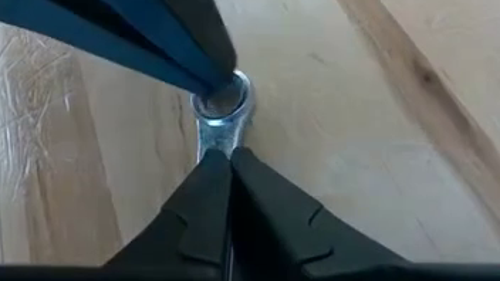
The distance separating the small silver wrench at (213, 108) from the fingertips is 1.6 centimetres.
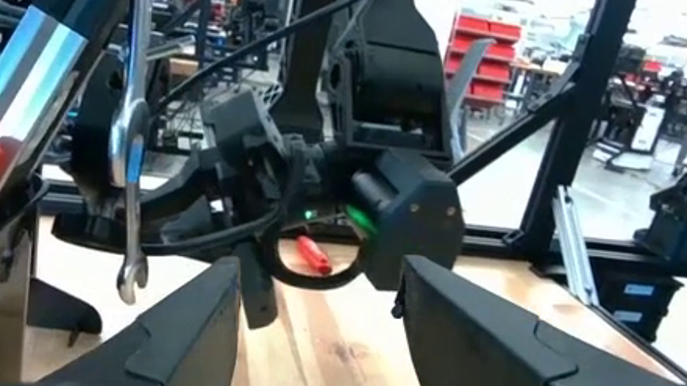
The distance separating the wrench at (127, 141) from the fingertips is 7.6 centimetres.
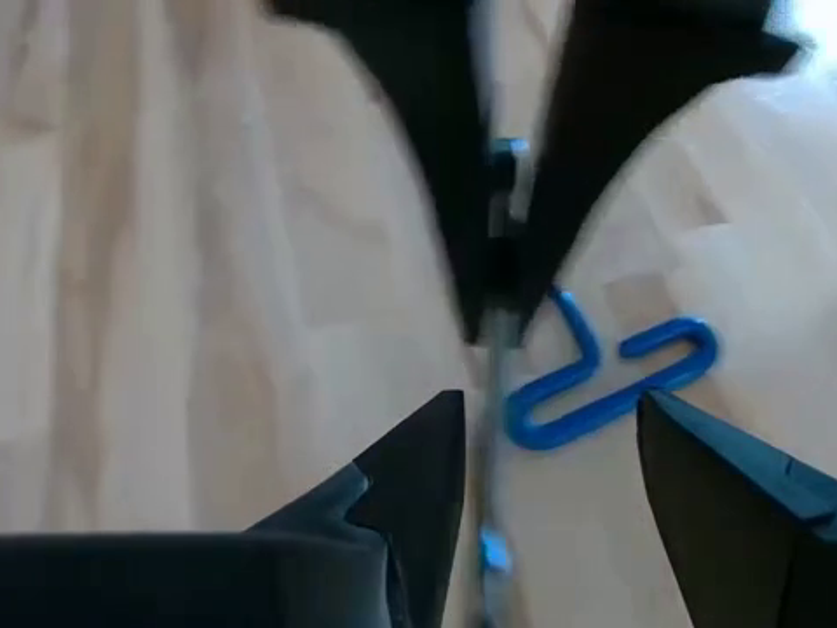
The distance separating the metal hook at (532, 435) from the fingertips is 11.1 centimetres.
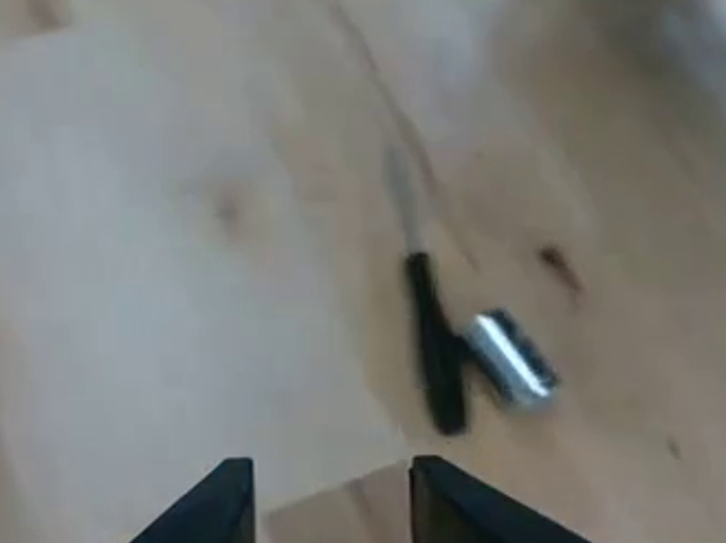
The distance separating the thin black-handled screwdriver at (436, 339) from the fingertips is 11.1 centimetres.
